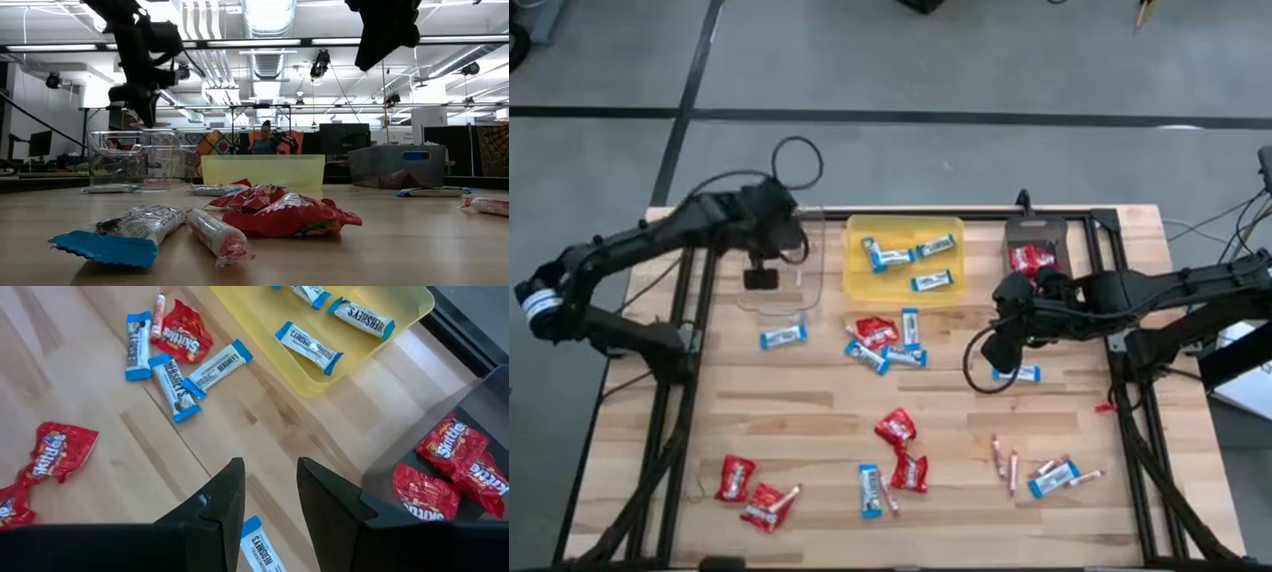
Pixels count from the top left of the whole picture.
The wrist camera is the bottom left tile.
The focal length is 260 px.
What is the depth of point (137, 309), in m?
0.353
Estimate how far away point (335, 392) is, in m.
0.333
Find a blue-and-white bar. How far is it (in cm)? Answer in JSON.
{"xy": [263, 552], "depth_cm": 27.3}
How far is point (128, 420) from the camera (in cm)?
31.4
